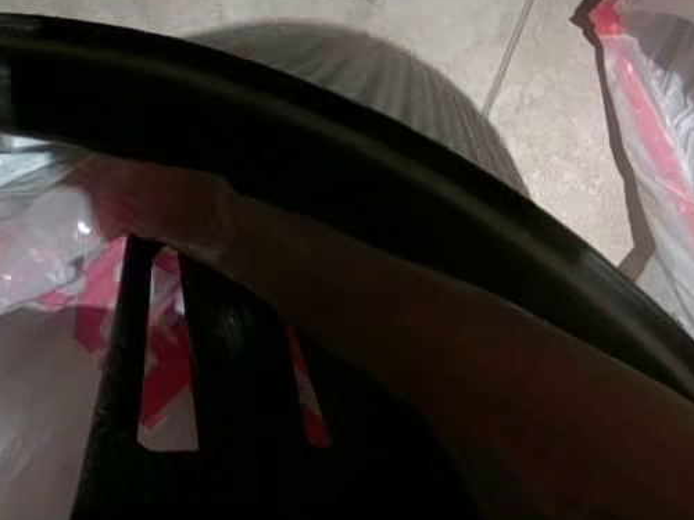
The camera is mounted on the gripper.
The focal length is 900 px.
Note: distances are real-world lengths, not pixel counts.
**Question:** Length of the straight line joining point <683, 158> and point <292, 29>? A rough figure will do.
**Answer:** 18 cm

**Question:** How far apart are point <569, 71> and point <393, 24> in real space, point to point? A rough figure will do.
**Answer:** 8 cm

**Question:** Can you tell how far point <671, 207> is from the camera? A rough figure will do.
**Answer:** 42 cm

